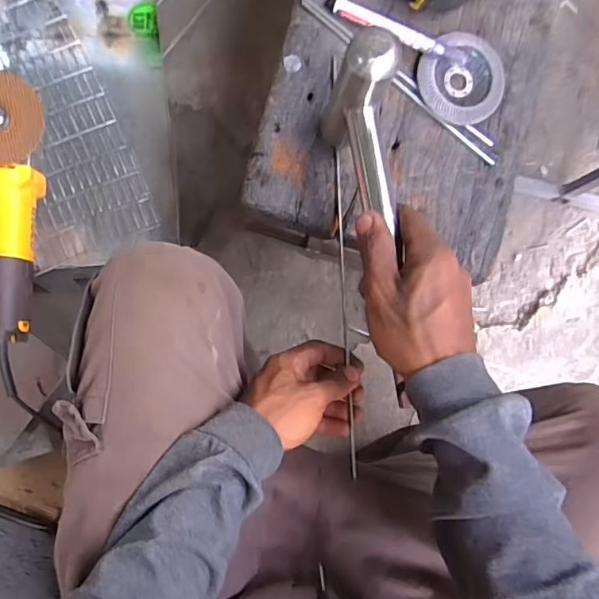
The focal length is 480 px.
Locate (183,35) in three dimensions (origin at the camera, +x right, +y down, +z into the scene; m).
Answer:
(-0.205, -0.440, 0.868)

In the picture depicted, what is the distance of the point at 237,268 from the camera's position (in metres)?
0.844

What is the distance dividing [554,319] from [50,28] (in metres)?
0.945

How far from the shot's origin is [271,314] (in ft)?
2.765

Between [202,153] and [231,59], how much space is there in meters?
0.177

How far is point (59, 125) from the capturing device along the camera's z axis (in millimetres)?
633

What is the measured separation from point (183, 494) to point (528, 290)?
2.739 ft

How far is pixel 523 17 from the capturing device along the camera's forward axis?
1.738 feet

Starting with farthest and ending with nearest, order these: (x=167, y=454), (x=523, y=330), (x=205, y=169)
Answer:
(x=523, y=330) → (x=205, y=169) → (x=167, y=454)

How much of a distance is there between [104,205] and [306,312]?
14.89 inches

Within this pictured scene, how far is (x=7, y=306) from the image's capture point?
1.765ft

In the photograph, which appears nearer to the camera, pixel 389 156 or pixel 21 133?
pixel 389 156

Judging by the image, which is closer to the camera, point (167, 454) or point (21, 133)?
point (167, 454)

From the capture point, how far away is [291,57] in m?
0.470

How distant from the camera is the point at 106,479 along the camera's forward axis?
317 mm

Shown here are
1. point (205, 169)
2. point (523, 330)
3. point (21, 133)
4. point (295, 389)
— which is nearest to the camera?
point (295, 389)

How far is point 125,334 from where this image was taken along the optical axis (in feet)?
1.090

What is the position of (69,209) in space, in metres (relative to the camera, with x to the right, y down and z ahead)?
(-0.304, -0.116, 0.616)

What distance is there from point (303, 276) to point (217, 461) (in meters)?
0.560

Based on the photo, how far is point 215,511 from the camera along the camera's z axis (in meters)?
0.308

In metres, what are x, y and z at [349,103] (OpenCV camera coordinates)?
(0.033, -0.143, 0.394)

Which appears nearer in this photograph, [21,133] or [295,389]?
[295,389]

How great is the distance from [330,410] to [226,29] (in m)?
0.735
